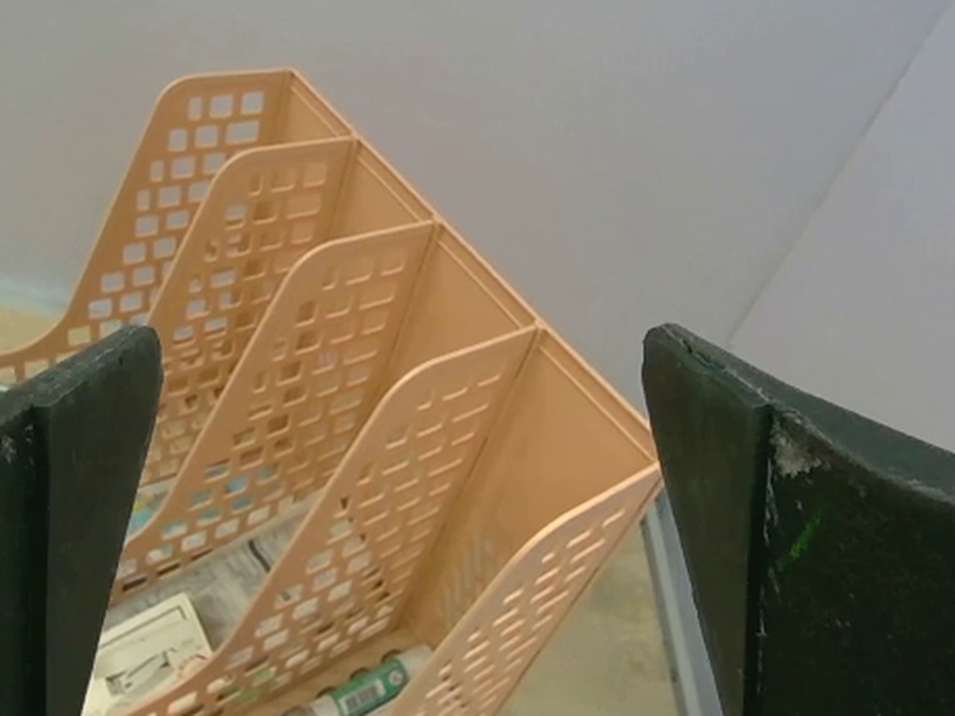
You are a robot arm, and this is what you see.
[request] Where is the organiser at (x=366, y=384) left-right relative to the gripper fingers, and how far (centimeters)?
[reply] left by 2.1
[request] How much more forward travel do the fingers need to be level with the organiser at (x=366, y=384) (centimeters)? Just the number.
[reply] 15.4
